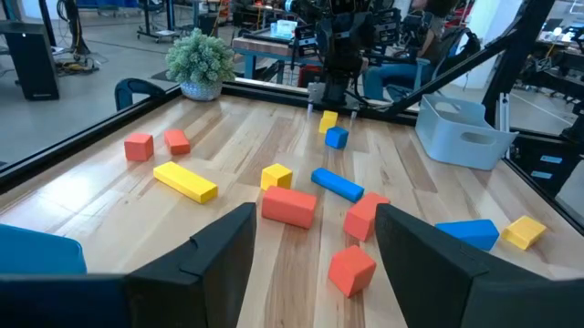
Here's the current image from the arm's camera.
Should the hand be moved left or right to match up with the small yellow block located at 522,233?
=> right
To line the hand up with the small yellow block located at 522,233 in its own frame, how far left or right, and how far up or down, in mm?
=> right by 280 / down by 152
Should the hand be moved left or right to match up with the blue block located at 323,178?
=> right
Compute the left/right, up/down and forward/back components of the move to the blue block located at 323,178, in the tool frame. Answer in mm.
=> right by 32 / down by 108 / forward by 305
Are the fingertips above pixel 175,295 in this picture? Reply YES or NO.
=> YES.
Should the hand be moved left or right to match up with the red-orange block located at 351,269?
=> right
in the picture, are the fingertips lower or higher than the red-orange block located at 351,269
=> Higher.
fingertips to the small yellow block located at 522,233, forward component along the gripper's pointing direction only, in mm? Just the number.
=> 225
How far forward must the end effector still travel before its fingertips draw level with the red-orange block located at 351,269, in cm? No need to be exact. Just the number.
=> 12
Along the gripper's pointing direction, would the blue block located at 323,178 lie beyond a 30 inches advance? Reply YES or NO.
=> NO.
